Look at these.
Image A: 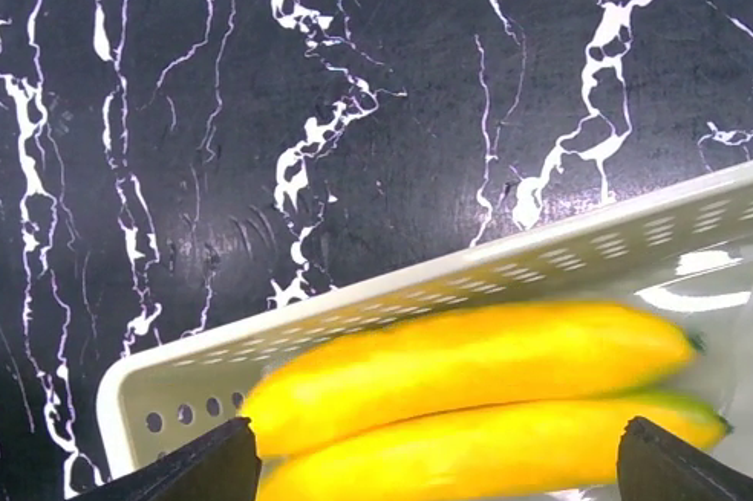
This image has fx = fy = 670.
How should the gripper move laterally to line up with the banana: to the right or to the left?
Right
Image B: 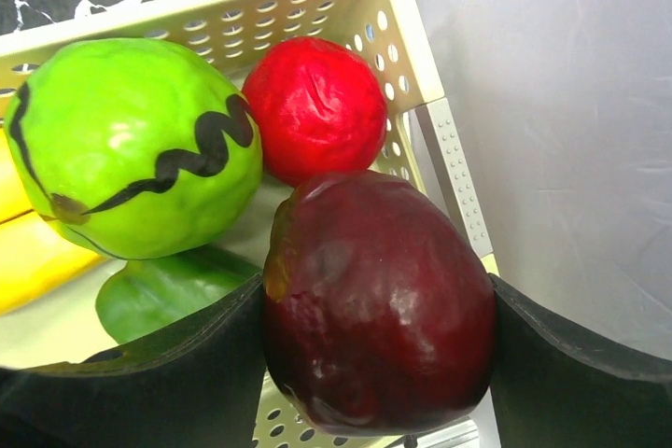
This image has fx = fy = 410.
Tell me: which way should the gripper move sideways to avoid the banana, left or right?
Right
